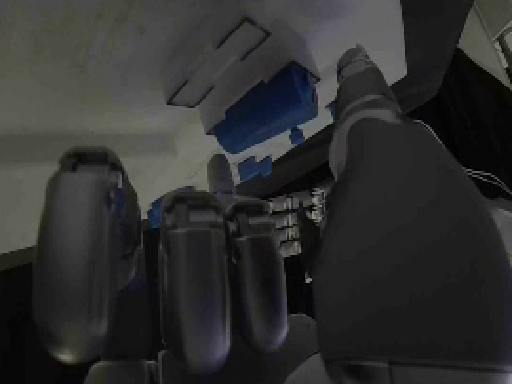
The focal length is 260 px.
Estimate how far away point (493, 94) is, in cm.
95.4
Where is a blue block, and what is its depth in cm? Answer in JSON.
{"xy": [286, 101], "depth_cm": 12.4}
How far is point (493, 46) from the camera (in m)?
1.02
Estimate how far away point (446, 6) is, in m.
0.18
